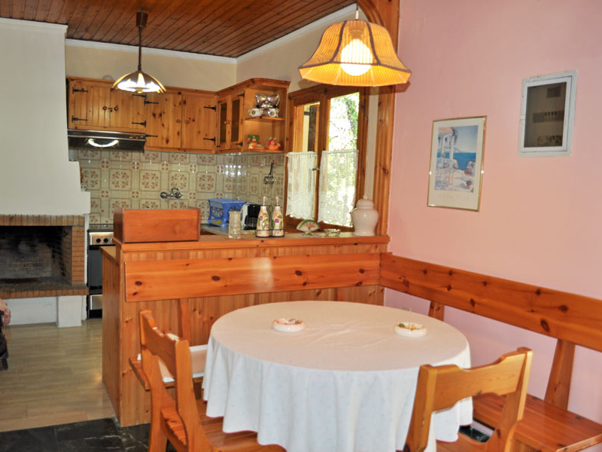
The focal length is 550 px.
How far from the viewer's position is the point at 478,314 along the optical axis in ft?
9.56

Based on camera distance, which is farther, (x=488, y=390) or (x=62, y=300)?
(x=62, y=300)

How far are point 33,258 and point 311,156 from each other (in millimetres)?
2818

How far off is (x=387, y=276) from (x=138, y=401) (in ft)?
5.44

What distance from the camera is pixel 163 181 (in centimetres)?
606

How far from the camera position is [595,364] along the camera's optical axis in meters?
2.37

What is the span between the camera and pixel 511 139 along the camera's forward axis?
8.96ft

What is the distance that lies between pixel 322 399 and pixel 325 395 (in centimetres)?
2

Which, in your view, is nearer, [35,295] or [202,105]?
[35,295]

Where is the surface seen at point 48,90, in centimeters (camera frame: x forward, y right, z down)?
(484, -220, -118)

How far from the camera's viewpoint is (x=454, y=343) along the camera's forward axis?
85.0 inches

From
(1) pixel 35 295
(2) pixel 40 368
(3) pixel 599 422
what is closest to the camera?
(3) pixel 599 422

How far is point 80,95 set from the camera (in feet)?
17.5

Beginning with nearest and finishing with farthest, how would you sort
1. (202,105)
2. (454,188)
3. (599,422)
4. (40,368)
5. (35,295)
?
(599,422) < (454,188) < (40,368) < (35,295) < (202,105)

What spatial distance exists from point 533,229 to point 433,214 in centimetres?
73

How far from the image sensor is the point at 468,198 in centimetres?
300

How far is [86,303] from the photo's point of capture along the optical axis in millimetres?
5111

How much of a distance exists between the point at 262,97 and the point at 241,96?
226mm

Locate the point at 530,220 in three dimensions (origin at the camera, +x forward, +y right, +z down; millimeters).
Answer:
(2635, 1103, -27)

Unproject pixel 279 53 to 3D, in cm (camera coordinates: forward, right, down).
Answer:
(507, -20, -159)

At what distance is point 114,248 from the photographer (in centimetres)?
325

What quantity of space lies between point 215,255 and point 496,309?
1520 millimetres

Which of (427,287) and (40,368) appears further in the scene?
(40,368)
